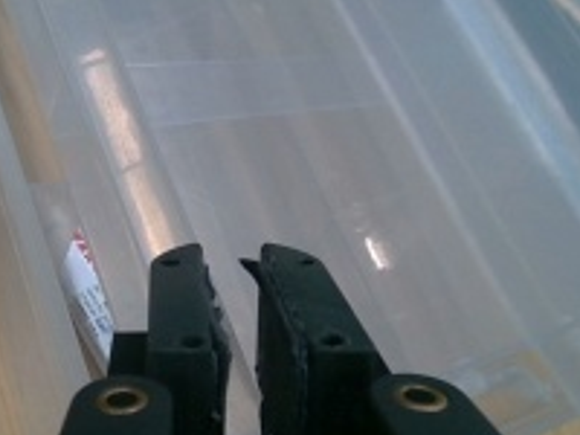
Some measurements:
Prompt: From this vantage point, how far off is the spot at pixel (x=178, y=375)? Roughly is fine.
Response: 8 cm

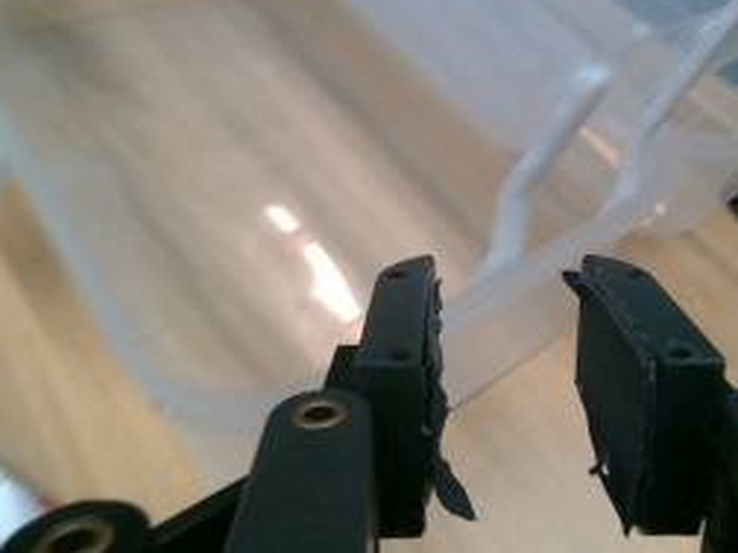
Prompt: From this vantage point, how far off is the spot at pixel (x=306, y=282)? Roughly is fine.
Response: 29 cm

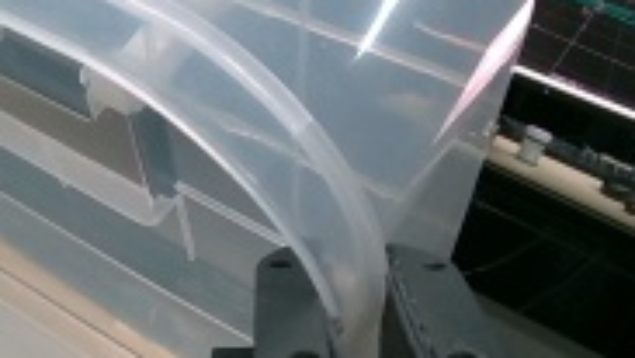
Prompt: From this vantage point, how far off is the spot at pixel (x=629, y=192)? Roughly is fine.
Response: 129 cm

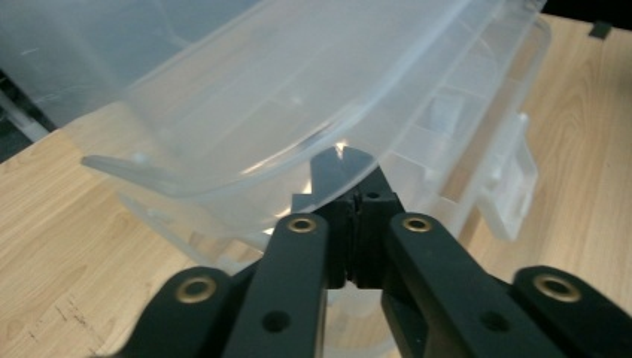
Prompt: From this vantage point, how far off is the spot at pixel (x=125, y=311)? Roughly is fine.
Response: 24 cm

